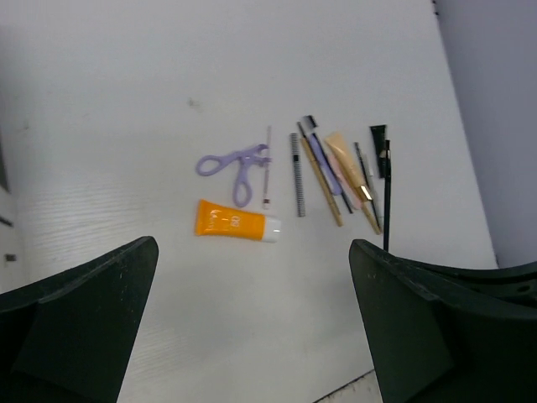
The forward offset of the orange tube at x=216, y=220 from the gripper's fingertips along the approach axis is 7 inches.
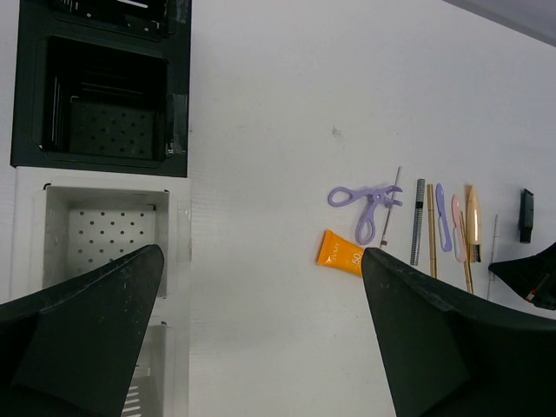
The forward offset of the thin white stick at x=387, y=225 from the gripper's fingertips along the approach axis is 8 inches.
